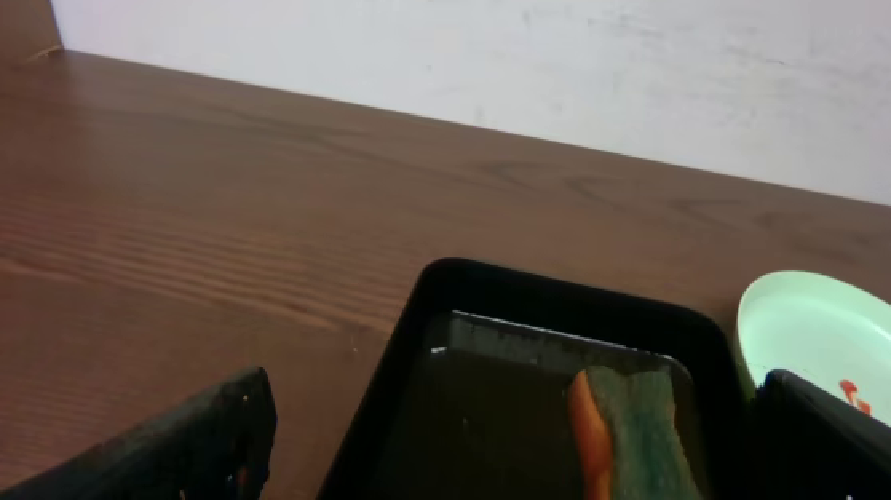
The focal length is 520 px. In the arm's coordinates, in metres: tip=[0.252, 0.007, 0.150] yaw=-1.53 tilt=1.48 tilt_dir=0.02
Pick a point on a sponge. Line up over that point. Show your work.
Sponge: at (641, 428)
Where the gripper would land: below the picture
Error right in the picture ≈ 0.086 m
Error up in the picture ≈ 0.096 m
Picture right, in the arm's axes = (cos(yaw), sin(yaw)) = (cos(-1.53), sin(-1.53)) = (0.041, -0.999)
Picture up, in the arm's axes = (-sin(yaw), cos(yaw)) = (0.999, 0.041)
Move = error right · picture right + error up · picture up = 0.086 · (0.041, -0.999) + 0.096 · (0.999, 0.041) = (0.099, -0.082) m
Goal = tip + move = (0.252, 0.007) + (0.099, -0.082) = (0.351, -0.075) m
Distance to move = √(0.099² + (-0.082)²) = 0.129 m
Lined up already (within 0.02 m)? 0.129 ≥ 0.02, so no
